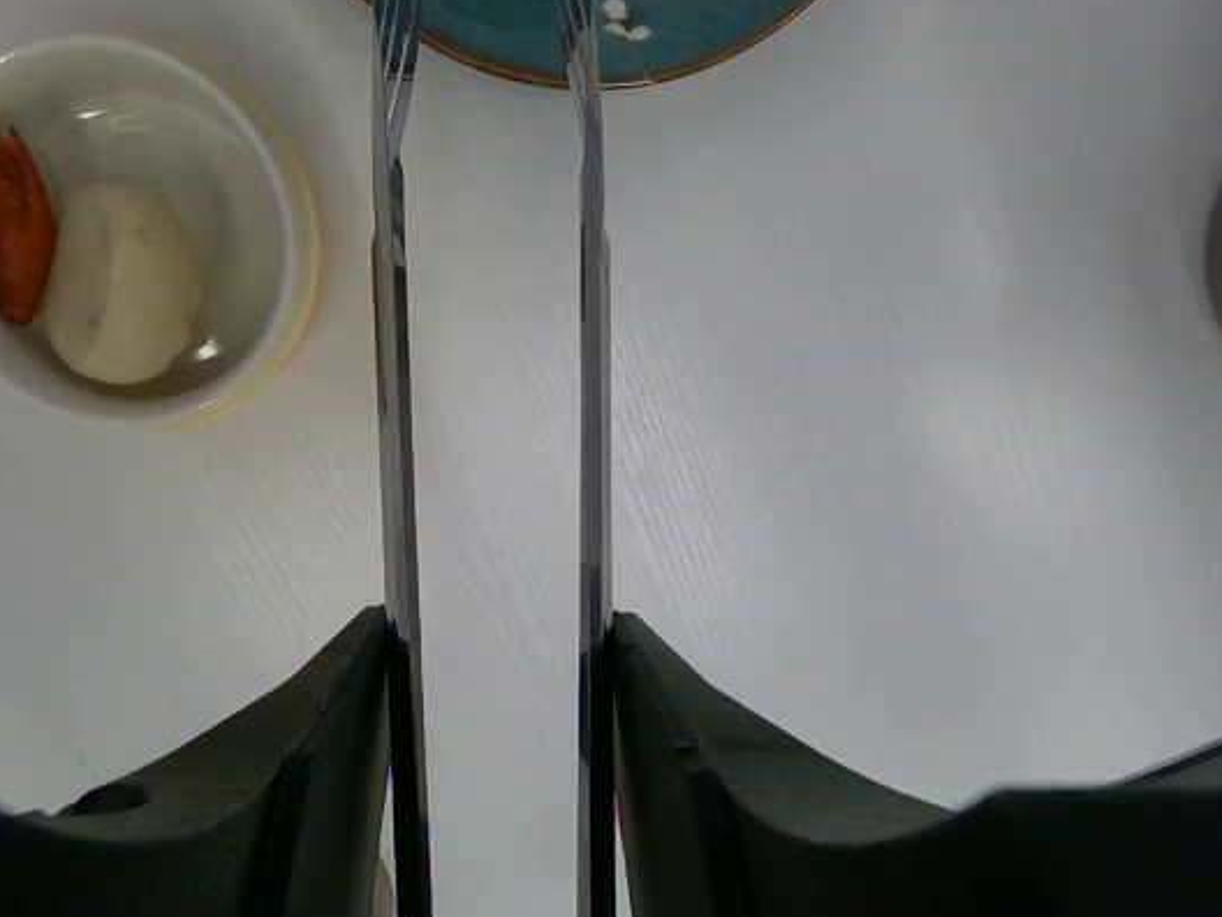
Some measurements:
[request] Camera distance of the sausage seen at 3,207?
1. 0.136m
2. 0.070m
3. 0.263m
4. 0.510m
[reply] 3.
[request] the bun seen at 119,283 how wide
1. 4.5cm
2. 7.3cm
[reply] 1.
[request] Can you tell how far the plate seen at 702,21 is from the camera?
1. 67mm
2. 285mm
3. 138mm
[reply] 2.
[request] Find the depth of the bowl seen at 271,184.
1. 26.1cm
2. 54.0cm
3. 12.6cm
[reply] 1.
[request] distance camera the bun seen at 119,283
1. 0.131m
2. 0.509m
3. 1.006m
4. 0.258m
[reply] 4.
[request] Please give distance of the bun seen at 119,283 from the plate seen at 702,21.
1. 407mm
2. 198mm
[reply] 2.
